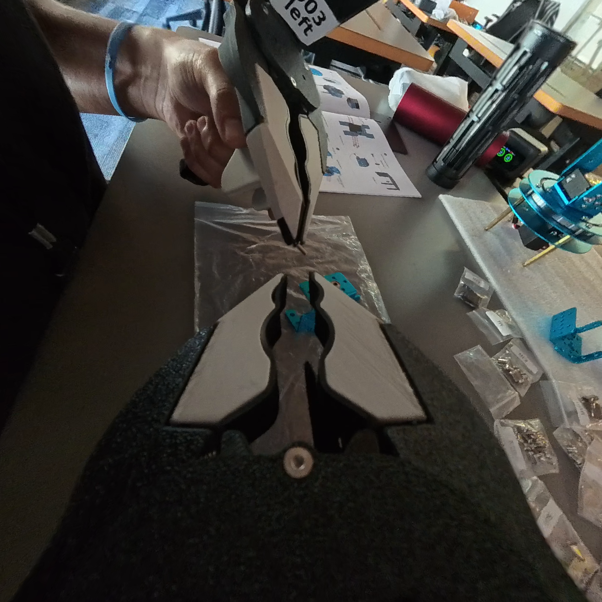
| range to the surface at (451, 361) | 23.7 cm |
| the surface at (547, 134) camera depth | 216.9 cm |
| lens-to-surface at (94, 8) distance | 208.6 cm |
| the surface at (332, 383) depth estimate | 7.3 cm |
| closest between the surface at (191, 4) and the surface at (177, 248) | the surface at (177, 248) |
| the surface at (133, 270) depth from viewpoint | 20.3 cm |
